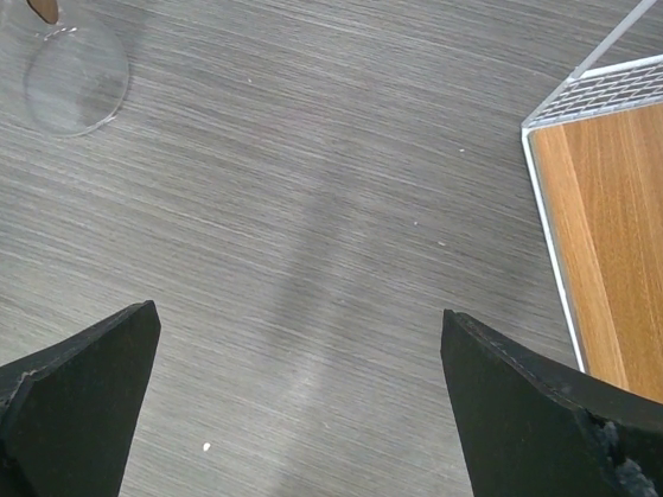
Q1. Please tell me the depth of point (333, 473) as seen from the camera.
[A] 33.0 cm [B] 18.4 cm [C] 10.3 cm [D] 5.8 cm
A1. [A]

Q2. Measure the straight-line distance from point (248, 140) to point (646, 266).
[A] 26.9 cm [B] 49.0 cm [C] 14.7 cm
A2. [A]

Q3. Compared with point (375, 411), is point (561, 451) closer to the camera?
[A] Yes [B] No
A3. [A]

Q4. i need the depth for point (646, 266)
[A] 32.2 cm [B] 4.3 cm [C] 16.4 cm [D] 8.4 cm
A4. [A]

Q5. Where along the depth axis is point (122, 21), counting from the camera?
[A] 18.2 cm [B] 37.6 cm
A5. [B]

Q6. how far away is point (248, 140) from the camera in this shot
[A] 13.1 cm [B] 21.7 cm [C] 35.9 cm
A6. [C]

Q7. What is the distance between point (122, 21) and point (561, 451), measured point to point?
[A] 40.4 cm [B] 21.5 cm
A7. [A]

